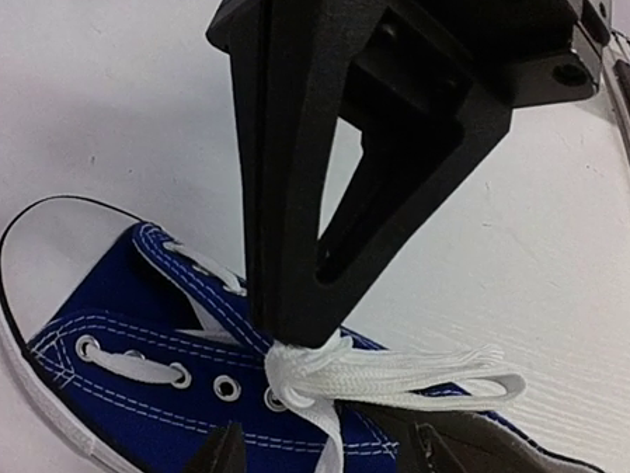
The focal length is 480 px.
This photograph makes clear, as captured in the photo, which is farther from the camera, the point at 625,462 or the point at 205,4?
the point at 205,4

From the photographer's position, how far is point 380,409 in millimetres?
149

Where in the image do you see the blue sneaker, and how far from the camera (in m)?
[129,385], 0.150 m

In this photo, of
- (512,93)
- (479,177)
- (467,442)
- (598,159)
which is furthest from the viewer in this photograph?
(598,159)

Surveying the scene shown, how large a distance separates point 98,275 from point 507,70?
15.0cm

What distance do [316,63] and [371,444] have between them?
4.69 inches

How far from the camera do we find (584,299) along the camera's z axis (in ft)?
0.865

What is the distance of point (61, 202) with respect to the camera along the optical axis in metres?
0.182

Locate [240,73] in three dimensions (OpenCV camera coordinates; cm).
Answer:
(-1.8, -3.9, 10.9)

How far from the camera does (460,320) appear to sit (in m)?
0.238

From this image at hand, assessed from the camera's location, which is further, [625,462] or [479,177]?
[479,177]

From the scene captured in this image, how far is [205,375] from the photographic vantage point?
0.152 meters

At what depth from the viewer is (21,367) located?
0.150 meters

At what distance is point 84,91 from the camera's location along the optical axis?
28.0cm

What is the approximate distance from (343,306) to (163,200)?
165 mm

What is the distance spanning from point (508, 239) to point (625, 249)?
11.1cm

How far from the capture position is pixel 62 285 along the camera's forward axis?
15.9 cm

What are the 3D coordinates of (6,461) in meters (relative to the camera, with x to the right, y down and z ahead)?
(-0.122, 0.091, 0.149)
